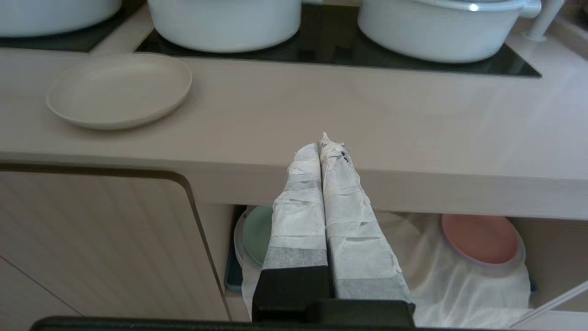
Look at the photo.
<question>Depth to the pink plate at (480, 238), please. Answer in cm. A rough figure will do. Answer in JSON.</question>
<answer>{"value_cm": 78}</answer>
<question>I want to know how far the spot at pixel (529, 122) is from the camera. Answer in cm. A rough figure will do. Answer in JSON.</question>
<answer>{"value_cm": 46}</answer>
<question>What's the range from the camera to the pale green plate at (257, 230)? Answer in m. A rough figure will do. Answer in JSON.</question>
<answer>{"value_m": 0.77}</answer>
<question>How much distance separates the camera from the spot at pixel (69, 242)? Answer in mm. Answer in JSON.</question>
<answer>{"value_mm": 514}</answer>
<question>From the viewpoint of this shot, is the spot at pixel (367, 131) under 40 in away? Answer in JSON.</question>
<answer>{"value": true}</answer>
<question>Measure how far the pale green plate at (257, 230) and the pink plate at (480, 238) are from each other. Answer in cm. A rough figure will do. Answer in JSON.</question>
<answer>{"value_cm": 59}</answer>
